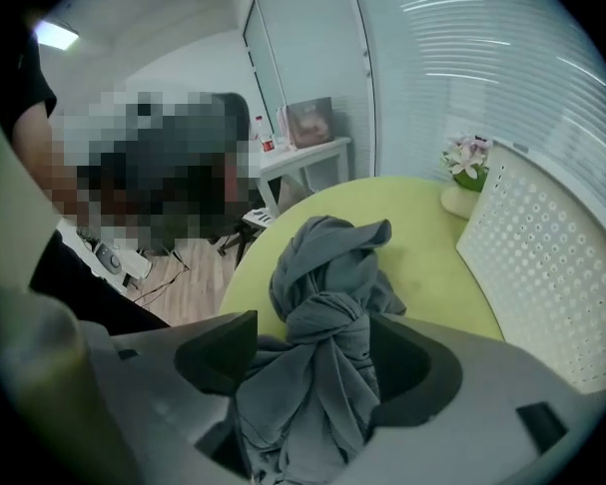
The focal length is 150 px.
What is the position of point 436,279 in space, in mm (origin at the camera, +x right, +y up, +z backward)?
(237, -69, -211)

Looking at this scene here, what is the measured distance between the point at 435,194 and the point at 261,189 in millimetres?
717

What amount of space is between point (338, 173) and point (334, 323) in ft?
3.081

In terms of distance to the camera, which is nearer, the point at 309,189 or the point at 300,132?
the point at 300,132

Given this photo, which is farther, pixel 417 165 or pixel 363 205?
pixel 417 165

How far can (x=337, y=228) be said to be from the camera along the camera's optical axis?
8.76 inches

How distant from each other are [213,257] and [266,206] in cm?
106.1

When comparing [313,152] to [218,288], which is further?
[218,288]

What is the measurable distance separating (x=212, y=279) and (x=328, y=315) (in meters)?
1.481

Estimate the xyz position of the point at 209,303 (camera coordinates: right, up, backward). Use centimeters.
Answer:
(-80.3, -52.7, -113.7)

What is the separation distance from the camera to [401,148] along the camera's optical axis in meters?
0.514

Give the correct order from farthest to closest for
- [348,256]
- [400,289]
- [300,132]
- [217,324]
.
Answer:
[300,132], [400,289], [348,256], [217,324]

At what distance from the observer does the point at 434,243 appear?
0.841 feet

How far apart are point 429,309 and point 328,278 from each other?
184 mm

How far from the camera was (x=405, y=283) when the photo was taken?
8.99 inches

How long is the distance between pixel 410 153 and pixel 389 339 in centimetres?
72.6

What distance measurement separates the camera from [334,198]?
0.426 m

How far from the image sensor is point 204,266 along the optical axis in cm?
141.7

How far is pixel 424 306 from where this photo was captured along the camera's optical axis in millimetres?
193

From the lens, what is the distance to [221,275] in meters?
1.295

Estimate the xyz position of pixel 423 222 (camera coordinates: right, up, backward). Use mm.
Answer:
(289, 48, -300)

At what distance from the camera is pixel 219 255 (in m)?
1.466

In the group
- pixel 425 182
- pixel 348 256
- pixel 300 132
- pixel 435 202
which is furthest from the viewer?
pixel 300 132
